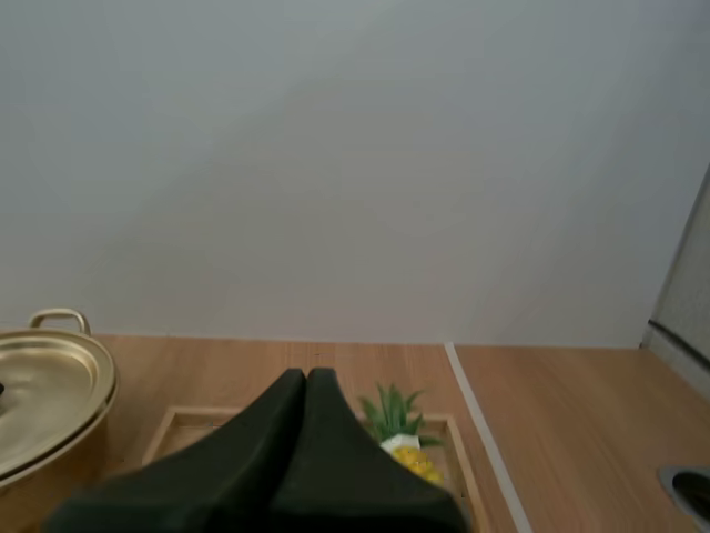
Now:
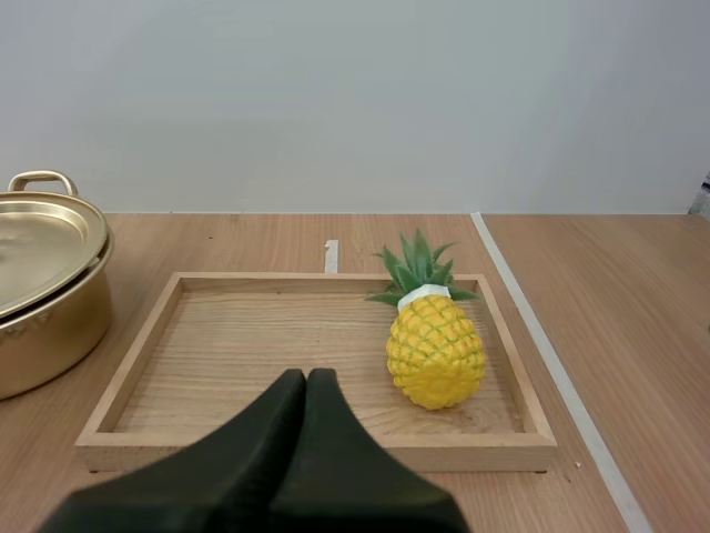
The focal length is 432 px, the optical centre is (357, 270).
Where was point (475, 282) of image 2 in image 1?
[444, 423]
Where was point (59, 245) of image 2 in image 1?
[70, 387]
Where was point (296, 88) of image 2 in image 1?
[292, 236]
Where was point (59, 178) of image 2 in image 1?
[74, 315]
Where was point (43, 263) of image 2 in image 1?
[55, 407]
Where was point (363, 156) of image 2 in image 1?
[348, 292]
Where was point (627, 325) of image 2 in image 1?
[583, 468]
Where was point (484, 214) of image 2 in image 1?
[456, 345]
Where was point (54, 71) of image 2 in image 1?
[82, 215]
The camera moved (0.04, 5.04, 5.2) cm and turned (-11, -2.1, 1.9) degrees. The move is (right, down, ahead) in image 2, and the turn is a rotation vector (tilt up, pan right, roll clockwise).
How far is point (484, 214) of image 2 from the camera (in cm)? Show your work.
Same point in image 1: (456, 345)
Lens distortion: small
Without the rotation = (456, 345) rotated by (11, 2.1, -1.9) degrees = (472, 258)
Parallax in y = 258 − 214 = 44 px
Pixels from centre = 258 − 270 = -12 px
Depth = (focal length × move down − pixels from centre × move ahead) ÷ parallax = (432 × 5.04 − (-12) × 5.2) ÷ 44 = (2177.28 − (-62.4)) ÷ 44 = 2239.68 ÷ 44 = 50.9 cm
